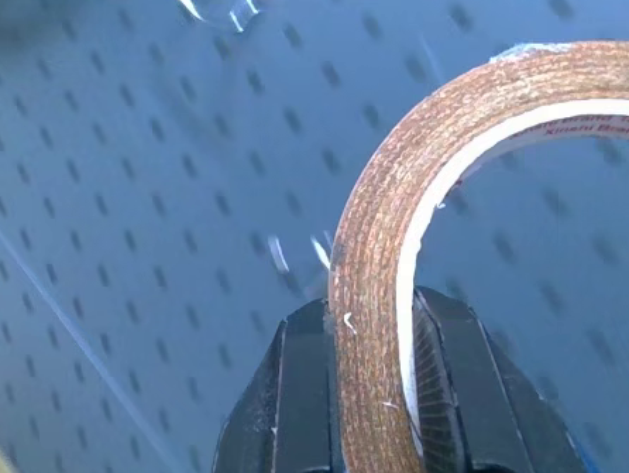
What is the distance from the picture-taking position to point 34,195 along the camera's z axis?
0.28 metres

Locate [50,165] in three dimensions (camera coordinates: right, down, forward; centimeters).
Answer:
(-13.1, -3.5, 27.9)

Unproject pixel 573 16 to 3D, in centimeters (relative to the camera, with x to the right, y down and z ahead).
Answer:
(9.0, -7.6, 19.3)

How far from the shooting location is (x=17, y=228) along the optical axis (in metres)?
0.29

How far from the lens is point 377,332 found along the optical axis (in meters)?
0.09

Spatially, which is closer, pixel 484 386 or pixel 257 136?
pixel 484 386

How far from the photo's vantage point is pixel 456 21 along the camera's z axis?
0.678 feet

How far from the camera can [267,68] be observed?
0.23m

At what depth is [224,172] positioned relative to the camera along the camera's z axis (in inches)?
9.55

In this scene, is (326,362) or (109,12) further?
(109,12)

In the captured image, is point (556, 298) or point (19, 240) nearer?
point (556, 298)

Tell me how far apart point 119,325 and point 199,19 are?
145mm

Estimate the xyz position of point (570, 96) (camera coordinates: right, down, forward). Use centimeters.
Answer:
(4.6, -2.5, 10.0)

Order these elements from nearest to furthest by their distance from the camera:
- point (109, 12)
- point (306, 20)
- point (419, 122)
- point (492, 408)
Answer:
point (492, 408) → point (419, 122) → point (306, 20) → point (109, 12)

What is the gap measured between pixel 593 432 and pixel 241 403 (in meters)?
0.17

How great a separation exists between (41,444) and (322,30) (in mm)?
246

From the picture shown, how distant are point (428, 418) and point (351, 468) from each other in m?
0.01

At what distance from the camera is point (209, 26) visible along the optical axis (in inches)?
9.58

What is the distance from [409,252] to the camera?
0.310 ft

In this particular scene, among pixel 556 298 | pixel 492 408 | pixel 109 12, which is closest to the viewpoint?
pixel 492 408

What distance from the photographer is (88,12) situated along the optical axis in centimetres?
26.8
